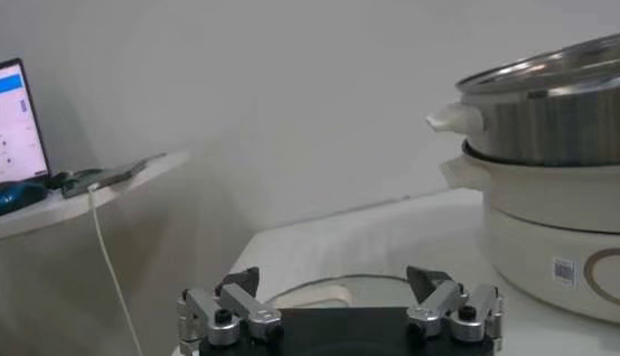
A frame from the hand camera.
sensor-to-point at (600, 127) distance	0.254 meters
the point at (296, 39) depth from viewpoint	0.692 meters
depth order the point at (52, 155) vs the point at (332, 3) - farther	the point at (52, 155)
